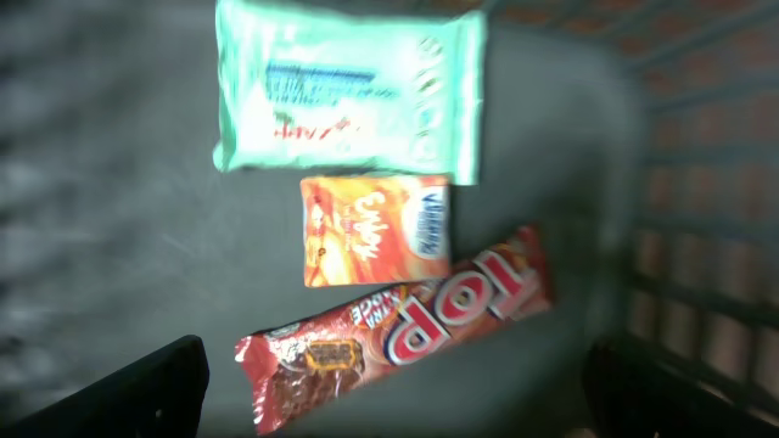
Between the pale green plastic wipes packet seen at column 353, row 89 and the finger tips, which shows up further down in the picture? the finger tips
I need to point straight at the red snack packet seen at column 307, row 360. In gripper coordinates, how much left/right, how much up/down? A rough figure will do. left by 4 cm, down by 8 cm
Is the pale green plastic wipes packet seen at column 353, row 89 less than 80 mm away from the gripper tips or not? no
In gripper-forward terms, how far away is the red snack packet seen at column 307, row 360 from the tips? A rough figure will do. approximately 8 cm
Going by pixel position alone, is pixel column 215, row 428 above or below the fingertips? below
